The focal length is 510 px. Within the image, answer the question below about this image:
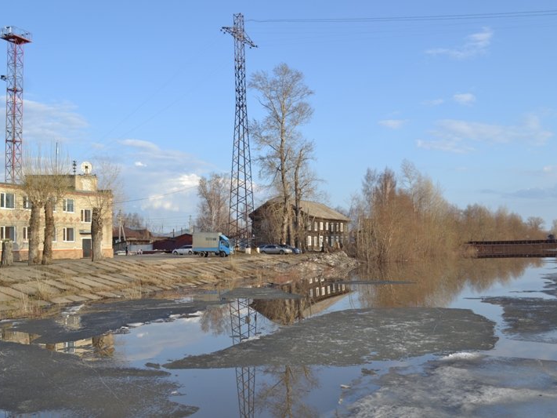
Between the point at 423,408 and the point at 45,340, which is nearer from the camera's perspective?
the point at 423,408

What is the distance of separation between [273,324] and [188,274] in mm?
19572

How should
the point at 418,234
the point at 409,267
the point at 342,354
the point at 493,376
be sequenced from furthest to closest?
the point at 418,234, the point at 409,267, the point at 342,354, the point at 493,376

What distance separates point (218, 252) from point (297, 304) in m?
31.8

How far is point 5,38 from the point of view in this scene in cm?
5629

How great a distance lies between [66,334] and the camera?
14061 millimetres

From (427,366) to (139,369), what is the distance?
575 cm

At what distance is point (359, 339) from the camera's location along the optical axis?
1298 centimetres

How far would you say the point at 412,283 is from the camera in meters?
30.5

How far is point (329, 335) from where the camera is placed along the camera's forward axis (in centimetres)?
1365

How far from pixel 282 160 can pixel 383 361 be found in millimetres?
43992

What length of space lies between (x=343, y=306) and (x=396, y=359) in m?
9.71

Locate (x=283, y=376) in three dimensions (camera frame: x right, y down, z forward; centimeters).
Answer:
(9, 318, 965)

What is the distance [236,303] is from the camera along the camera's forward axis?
21.6 meters

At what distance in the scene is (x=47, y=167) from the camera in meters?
32.7

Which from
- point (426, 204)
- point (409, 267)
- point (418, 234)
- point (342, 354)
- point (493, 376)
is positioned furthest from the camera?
point (426, 204)

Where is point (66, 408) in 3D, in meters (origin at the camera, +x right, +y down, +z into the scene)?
(-3.19, 2.99, 7.65)

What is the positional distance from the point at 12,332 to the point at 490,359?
12539mm

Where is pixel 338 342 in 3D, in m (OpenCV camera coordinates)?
(1.51, 3.32, 12.69)

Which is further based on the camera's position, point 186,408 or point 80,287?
point 80,287

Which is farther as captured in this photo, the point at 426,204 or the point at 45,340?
the point at 426,204

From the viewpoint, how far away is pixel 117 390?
8577 millimetres

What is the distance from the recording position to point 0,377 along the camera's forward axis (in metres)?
9.43
